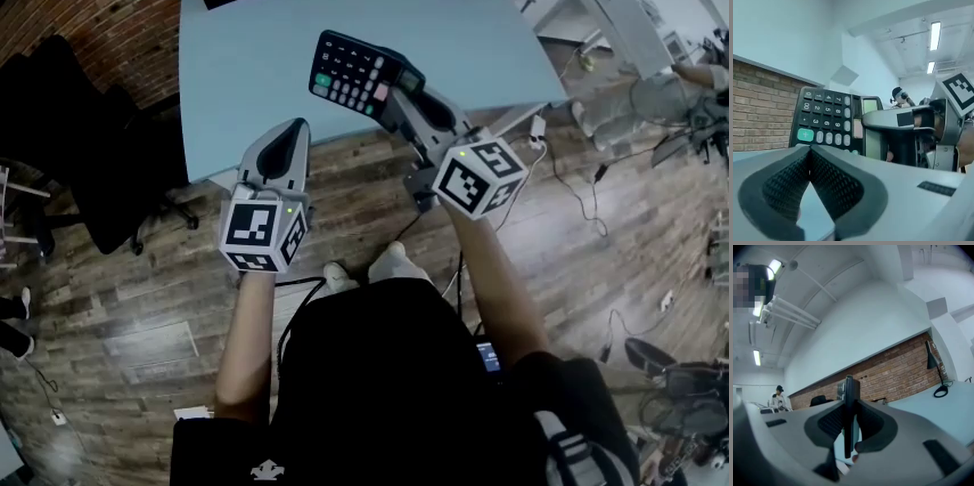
measured depth of the calculator located at 826,119 (m): 0.19
dist the spot at 910,125 to the calculator located at 826,119 (m): 0.13
the spot at 841,30 depth value (m): 1.11
measured depth of the spot at 885,134 (m): 0.24
direct distance the spot at 775,10–the spot at 886,2 (m): 1.14
measured distance the spot at 885,134 to the spot at 894,118 (m): 0.04
further back: the spot at 910,125 or the spot at 775,10: spot at 775,10
larger camera distance the spot at 894,118 or the spot at 886,2: spot at 886,2
